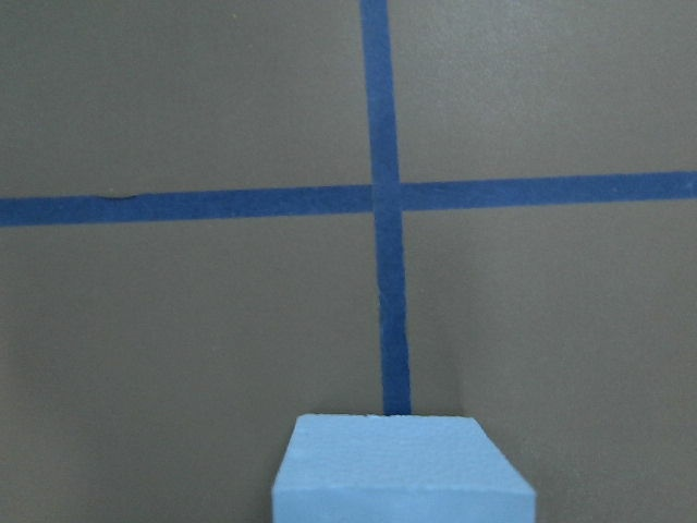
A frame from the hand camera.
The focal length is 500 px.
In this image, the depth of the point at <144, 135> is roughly 183 millimetres.
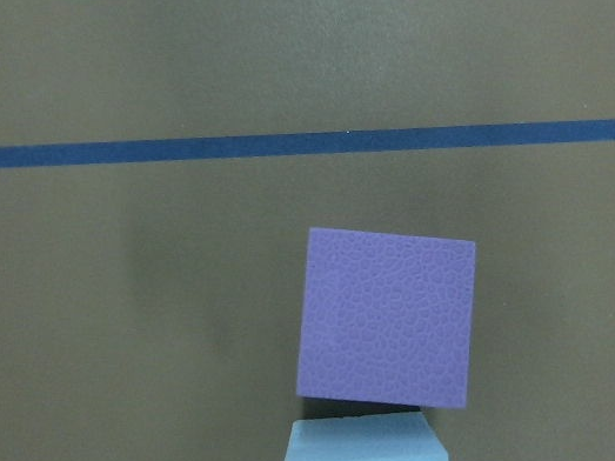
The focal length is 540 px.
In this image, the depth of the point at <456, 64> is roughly 256 millimetres.
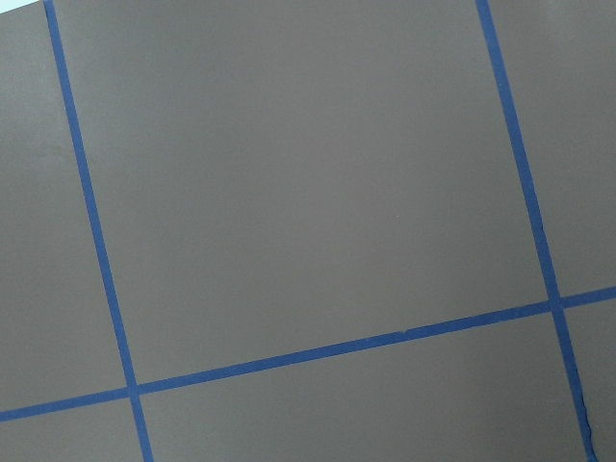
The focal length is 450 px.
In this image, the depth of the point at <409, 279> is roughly 411 millimetres.
